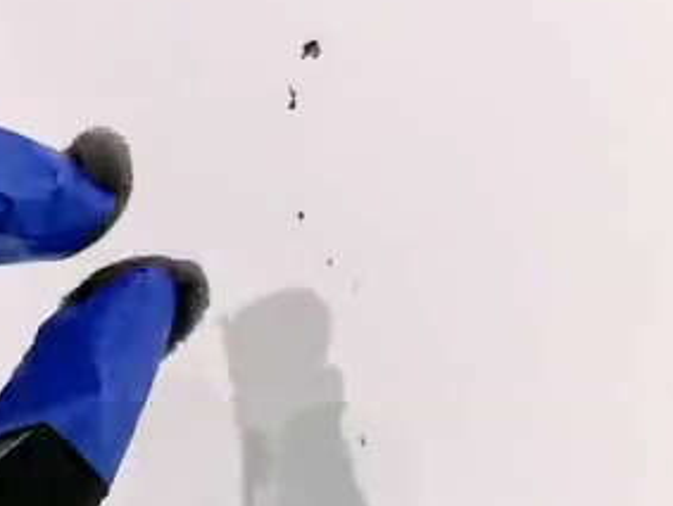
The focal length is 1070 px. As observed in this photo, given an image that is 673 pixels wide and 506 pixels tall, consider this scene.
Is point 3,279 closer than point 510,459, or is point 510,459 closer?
point 510,459

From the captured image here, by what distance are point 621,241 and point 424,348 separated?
0.093ft

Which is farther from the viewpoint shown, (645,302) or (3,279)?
(3,279)

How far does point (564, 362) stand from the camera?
0.131m

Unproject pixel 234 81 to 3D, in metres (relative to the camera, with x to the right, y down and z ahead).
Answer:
(-0.017, -0.028, 0.173)

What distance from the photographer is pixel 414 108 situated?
15.2cm

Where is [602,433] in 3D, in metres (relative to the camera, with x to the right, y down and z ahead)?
(0.030, 0.020, 0.126)

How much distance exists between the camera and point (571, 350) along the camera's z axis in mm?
131

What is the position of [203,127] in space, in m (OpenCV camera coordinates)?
(-0.022, -0.021, 0.174)

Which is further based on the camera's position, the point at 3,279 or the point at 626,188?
the point at 3,279

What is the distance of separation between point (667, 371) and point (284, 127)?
68 millimetres

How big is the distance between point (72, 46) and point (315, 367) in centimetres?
8.7

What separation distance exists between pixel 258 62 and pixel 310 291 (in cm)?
4.1

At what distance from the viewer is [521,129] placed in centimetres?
14.1

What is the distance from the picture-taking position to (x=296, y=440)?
0.150 m

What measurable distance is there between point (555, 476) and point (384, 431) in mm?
24

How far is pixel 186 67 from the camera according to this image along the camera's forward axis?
18.0 centimetres

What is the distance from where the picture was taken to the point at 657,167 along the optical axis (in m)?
0.130

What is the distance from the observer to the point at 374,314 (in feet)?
0.483

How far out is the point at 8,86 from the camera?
0.678 ft
